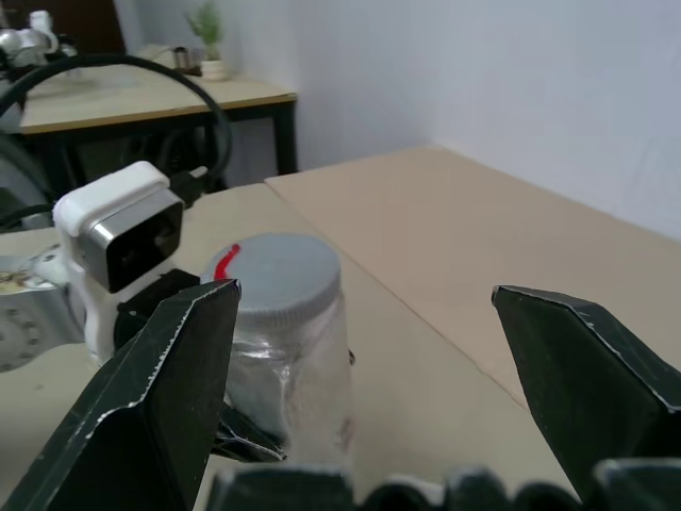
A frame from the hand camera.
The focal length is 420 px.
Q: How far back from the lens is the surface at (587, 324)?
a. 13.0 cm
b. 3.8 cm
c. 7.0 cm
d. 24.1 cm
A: c. 7.0 cm
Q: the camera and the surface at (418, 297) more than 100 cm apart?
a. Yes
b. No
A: b. No
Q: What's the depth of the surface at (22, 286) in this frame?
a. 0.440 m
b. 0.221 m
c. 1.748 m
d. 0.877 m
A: b. 0.221 m
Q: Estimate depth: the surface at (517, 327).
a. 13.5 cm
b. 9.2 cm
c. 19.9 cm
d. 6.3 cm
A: b. 9.2 cm
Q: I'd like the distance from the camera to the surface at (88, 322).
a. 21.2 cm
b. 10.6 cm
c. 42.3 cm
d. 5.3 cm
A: a. 21.2 cm
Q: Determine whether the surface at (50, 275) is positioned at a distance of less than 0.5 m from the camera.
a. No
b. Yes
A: b. Yes
